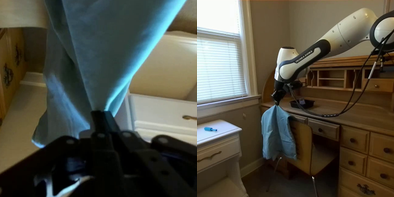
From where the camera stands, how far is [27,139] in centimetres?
88.4

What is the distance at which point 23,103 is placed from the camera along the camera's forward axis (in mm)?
1025

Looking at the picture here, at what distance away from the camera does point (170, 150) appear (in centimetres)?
12.0

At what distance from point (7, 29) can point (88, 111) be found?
2.414ft

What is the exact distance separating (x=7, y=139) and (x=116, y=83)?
81.4 centimetres

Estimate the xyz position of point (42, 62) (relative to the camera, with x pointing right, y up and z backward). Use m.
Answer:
(-0.299, 0.196, -1.165)

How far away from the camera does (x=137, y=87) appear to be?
1121 mm

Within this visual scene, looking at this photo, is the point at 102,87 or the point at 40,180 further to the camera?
the point at 102,87

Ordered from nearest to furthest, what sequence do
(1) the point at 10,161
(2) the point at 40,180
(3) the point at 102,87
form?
(2) the point at 40,180 → (3) the point at 102,87 → (1) the point at 10,161

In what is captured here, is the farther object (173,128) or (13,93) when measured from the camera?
(13,93)

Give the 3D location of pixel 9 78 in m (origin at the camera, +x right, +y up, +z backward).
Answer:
(-0.363, 0.083, -0.871)

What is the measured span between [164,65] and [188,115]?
1.521ft

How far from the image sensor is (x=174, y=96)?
116.1 centimetres

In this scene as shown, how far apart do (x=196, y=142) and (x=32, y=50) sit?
864 mm

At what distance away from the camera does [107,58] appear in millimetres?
154

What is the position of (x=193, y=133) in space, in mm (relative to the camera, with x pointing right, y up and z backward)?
(223, -83, -580)

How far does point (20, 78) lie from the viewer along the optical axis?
42.33 inches

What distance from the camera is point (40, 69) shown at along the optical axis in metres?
1.196

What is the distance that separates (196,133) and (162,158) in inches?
20.45

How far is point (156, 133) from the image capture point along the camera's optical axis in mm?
552

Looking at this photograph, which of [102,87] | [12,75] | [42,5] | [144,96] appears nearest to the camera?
[102,87]

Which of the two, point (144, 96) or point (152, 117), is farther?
point (144, 96)

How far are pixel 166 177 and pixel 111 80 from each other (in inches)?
3.12
